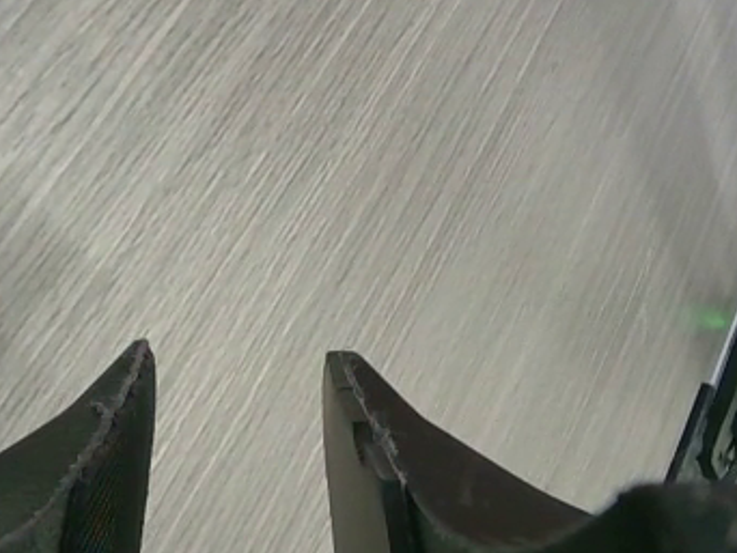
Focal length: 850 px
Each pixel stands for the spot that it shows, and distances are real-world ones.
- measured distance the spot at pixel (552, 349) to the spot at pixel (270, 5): 0.208 m.
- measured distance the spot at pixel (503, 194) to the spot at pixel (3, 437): 0.201 m.
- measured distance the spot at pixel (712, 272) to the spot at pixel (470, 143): 0.279 m.
